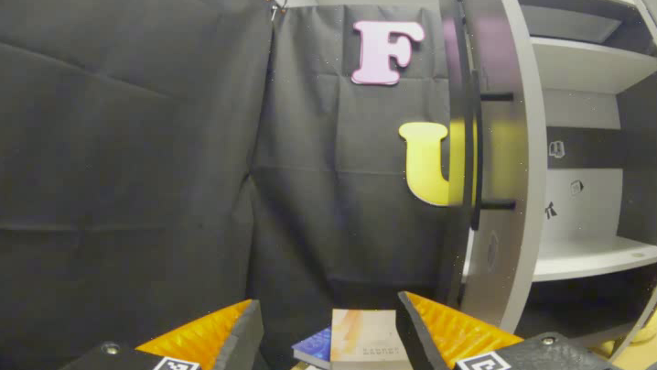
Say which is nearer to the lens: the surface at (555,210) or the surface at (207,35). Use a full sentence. Of the surface at (555,210) and the surface at (207,35), the shallower in depth is the surface at (555,210).
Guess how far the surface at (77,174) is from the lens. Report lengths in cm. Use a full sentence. The picture puts the surface at (77,174) at a depth of 44.8 centimeters.
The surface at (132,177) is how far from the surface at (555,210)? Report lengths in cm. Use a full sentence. Between the surface at (555,210) and the surface at (132,177), the distance is 105.5 centimeters.
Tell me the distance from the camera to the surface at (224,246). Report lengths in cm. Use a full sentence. In this image, the depth of the surface at (224,246) is roughly 88.1 centimeters.
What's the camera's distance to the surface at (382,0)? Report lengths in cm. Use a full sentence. From the viewpoint of this photo, the surface at (382,0) is 249.9 centimeters away.
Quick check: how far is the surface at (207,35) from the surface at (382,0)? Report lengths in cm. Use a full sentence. The vector from the surface at (207,35) to the surface at (382,0) has a length of 259.4 centimeters.
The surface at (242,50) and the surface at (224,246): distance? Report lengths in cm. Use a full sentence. The surface at (224,246) lies at a distance from the surface at (242,50) of about 79.9 centimeters.
